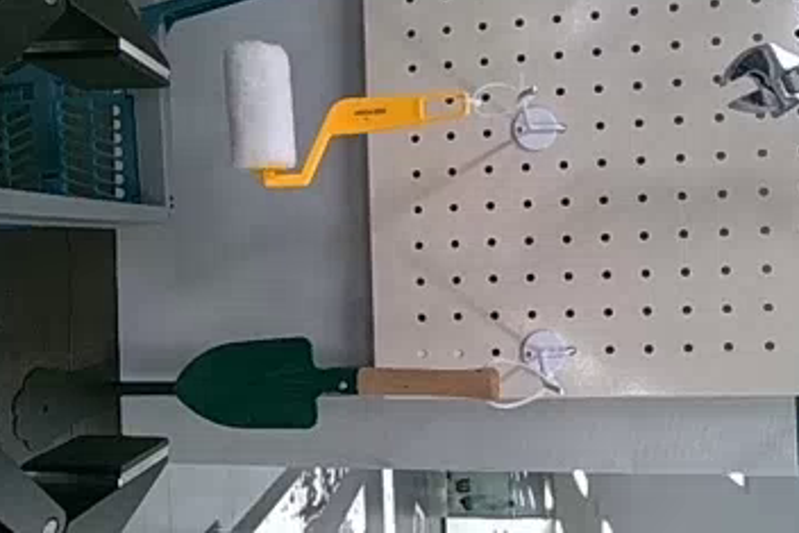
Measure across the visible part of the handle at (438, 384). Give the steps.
True size ≈ 9.0 cm
Edges: (357, 384), (498, 384)
Size in the image = 498 − 357 = 141 px
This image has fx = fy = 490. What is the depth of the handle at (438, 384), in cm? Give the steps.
Depth = focal length × true size / size in the image = 490 × 9.0 / 141 = 31.3 cm
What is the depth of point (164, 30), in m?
0.358
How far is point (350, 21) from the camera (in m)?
0.436
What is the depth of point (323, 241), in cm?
44.1
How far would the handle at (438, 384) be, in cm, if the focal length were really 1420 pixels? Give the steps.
Depth = focal length × true size / size in the image = 1420 × 9.0 / 141 = 90.6 cm
